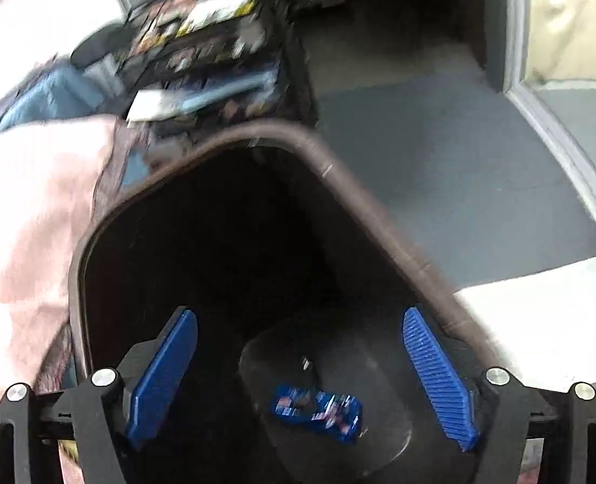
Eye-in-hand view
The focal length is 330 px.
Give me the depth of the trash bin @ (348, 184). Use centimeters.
19.6 cm

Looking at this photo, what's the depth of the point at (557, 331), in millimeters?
627 mm

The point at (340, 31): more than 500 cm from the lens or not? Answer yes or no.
no

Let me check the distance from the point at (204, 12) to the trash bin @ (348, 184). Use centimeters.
55.0 cm

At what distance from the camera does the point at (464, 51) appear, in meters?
1.517 m

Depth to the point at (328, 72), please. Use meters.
1.646 m

